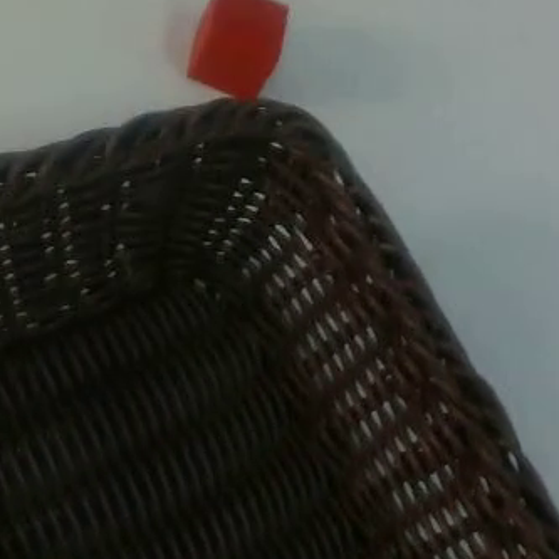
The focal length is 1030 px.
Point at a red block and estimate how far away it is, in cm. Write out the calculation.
Position in the image: (237, 42)
Opposite edges: (199, 29), (279, 56)
Size in the image = sqrt((279 - 199)^2 + (56 - 29)^2) = 84 px
Physical size: about 3.2 cm
Distance = focal length * physical size / size in the image = 1030 * 3.2 / 84 = 39.2 cm
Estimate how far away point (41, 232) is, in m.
0.318
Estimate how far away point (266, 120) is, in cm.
33.6
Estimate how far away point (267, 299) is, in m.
0.368
